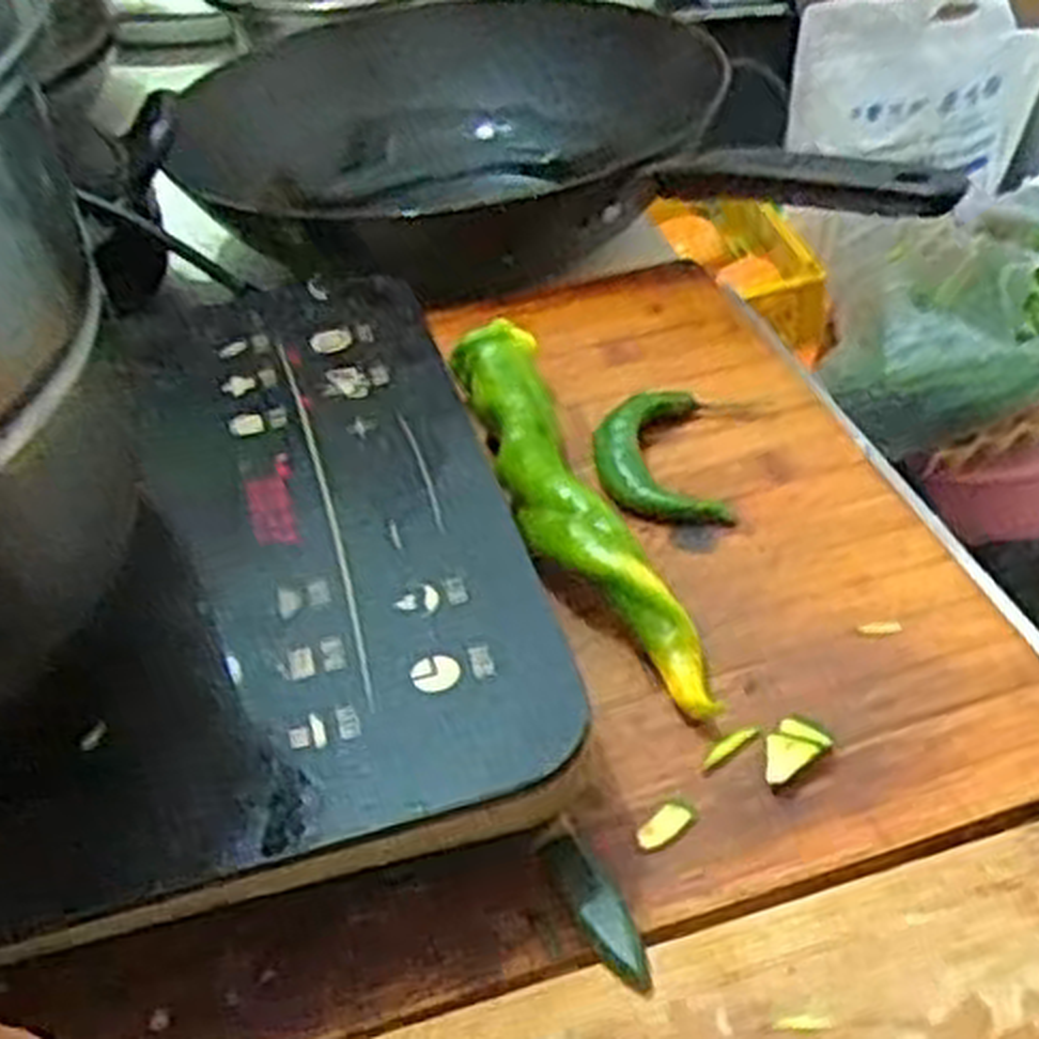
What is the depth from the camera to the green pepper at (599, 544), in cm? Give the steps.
Edge pixels: (474, 328), (693, 720)
Actual span parallel to the image plane ≈ 16.9 cm
Span in the image = √((693 - 474)² + (720 - 328)²) = 449 px
Focal length ≈ 1330 px
Depth = focal length × actual span / span in the image = 1330 × 16.9 / 449 = 50.1 cm
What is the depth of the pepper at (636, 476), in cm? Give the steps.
Edge pixels: (604, 416), (734, 525)
Actual span parallel to the image plane ≈ 6.8 cm
Span in the image = √((734 - 604)² + (525 - 416)²) = 170 px
Depth = focal length × actual span / span in the image = 1330 × 6.8 / 170 = 53.2 cm
